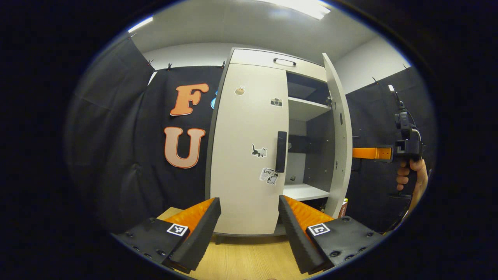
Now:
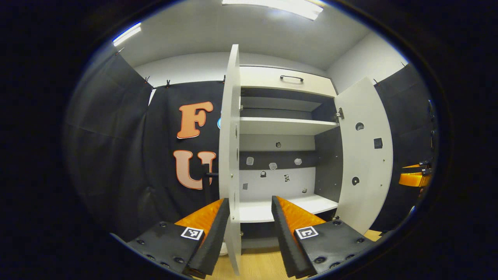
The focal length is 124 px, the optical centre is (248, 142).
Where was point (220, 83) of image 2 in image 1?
[219, 68]
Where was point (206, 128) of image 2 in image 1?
[199, 106]
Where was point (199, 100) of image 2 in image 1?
[196, 82]
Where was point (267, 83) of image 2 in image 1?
[259, 64]
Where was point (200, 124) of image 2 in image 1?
[194, 103]
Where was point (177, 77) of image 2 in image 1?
[178, 62]
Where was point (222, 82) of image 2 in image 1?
[221, 67]
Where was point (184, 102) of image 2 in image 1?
[182, 83]
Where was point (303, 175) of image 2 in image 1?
[293, 162]
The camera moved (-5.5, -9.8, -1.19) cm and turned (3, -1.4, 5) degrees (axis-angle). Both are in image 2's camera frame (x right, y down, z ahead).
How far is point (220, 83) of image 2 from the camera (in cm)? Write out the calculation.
In image 1: (219, 68)
Lens distortion: too large to triangulate
Depth ≈ 101.0 cm
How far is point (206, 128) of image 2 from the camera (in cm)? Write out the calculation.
In image 1: (199, 106)
Lens distortion: too large to triangulate
Depth ≈ 86.3 cm
